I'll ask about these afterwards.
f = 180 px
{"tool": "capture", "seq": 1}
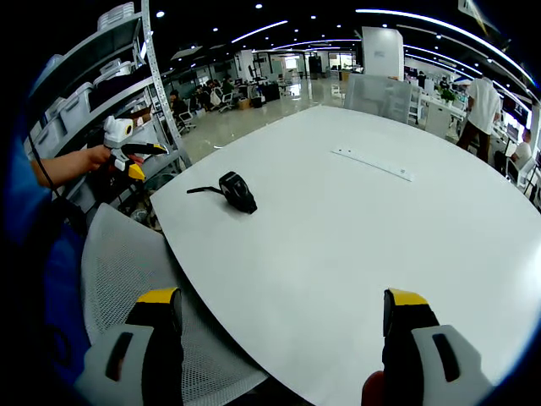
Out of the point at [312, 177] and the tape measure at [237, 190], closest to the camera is the tape measure at [237, 190].
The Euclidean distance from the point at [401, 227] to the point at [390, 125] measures 28 in.
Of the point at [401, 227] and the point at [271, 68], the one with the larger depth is the point at [271, 68].
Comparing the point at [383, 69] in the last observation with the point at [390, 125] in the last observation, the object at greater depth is the point at [383, 69] in the last observation.
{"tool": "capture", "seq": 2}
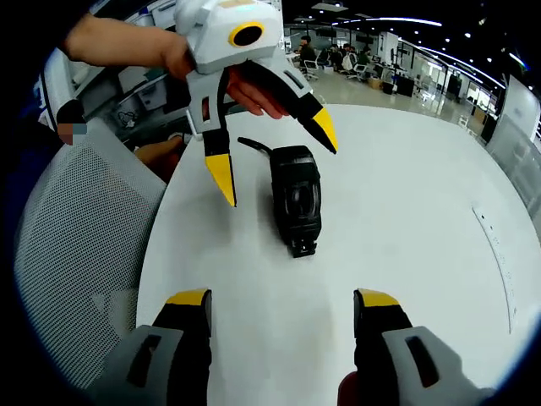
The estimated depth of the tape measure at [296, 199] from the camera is 6 in.
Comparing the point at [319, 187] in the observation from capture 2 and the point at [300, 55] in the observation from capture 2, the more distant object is the point at [300, 55] in the observation from capture 2.
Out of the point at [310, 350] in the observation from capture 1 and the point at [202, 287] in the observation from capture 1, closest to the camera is the point at [310, 350] in the observation from capture 1.
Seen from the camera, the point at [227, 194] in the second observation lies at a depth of 6 in.
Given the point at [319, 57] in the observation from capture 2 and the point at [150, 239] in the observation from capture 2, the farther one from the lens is the point at [319, 57] in the observation from capture 2.
